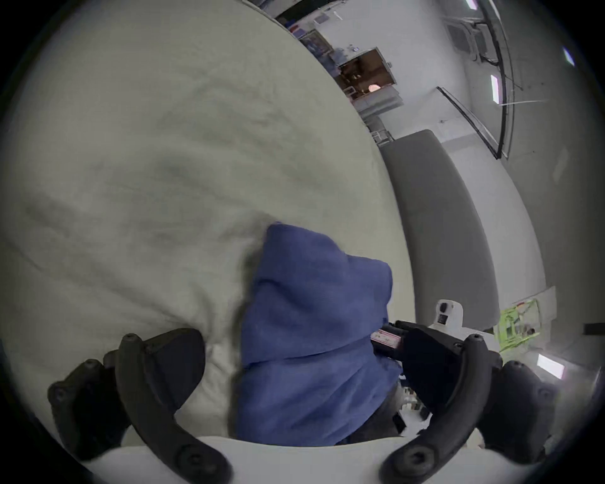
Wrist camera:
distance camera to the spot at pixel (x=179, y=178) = 9 centimeters
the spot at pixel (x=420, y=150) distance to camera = 104 centimeters
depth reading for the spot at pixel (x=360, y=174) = 43 centimeters
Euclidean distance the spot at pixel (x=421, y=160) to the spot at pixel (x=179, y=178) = 142 centimeters
